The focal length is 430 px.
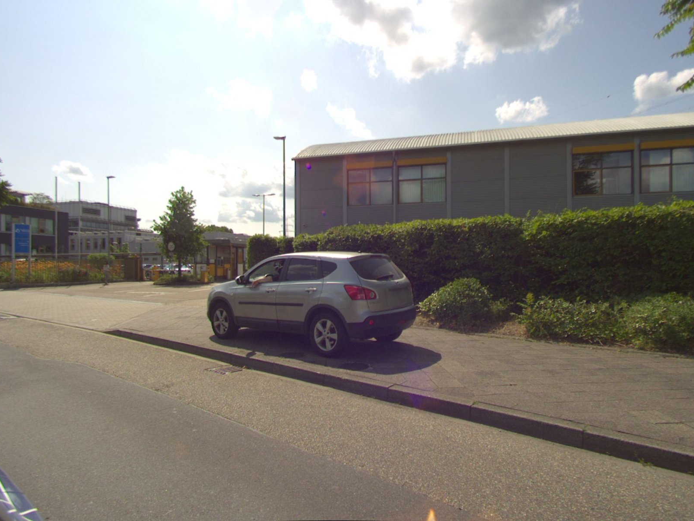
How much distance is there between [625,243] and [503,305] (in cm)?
267

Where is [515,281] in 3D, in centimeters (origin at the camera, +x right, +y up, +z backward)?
(424, -52, -1102)

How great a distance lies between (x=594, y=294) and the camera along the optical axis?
8835mm

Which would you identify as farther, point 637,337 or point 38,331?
point 38,331

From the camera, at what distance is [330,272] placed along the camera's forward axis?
26.3 ft

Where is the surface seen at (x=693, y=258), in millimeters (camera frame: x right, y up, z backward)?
(7300, 43, -9311)

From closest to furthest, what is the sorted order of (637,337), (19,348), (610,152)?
(637,337)
(19,348)
(610,152)

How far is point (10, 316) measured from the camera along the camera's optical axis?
14.0m

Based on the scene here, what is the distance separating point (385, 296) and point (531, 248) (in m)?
5.31

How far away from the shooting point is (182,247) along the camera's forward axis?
1223 inches

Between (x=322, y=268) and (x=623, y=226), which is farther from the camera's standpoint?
(x=623, y=226)

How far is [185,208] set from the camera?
3205 centimetres

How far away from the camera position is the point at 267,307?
716cm

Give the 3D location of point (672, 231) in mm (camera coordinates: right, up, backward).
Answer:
(5829, 510, -7908)

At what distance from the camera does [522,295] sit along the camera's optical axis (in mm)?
10237

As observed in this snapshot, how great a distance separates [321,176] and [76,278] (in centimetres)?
2086

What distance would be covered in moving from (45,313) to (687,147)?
26648mm

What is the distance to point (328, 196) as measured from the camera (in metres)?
23.8

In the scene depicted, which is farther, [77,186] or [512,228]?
[77,186]

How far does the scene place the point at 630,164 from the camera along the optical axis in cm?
2029

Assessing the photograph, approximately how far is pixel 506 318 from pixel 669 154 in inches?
652

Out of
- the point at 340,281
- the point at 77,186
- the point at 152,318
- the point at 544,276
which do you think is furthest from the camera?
the point at 77,186

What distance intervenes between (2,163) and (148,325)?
37.3 metres
